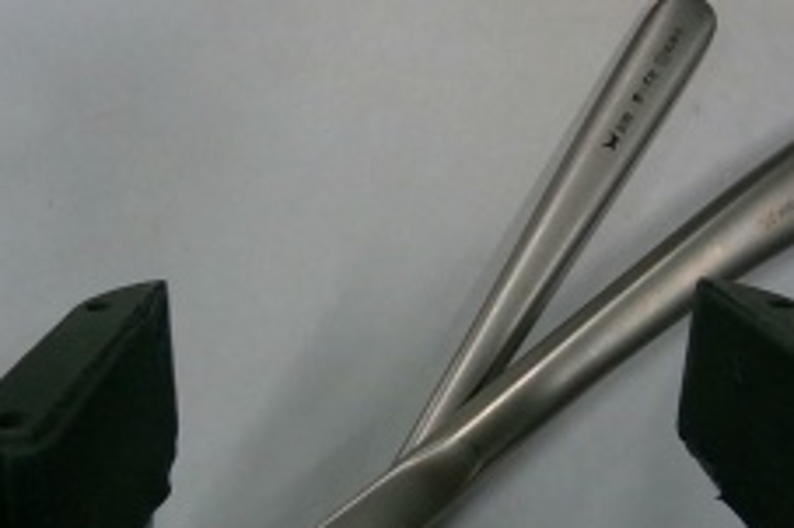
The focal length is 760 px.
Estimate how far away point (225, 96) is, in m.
0.15
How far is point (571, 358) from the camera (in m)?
0.14
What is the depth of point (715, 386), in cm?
9.3
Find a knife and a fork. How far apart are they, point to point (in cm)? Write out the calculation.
Knife: at (606, 298), depth ~ 14.1 cm
Fork: at (557, 187), depth ~ 14.6 cm
Difference in the image plane ~ 2.3 cm
Depth difference = 14.6 - 14.1 = 0.5 cm
Distance = sqrt(difference in the image plane**2 + depth difference**2) = sqrt(2.3**2 + 0.5**2) = 2.4 cm
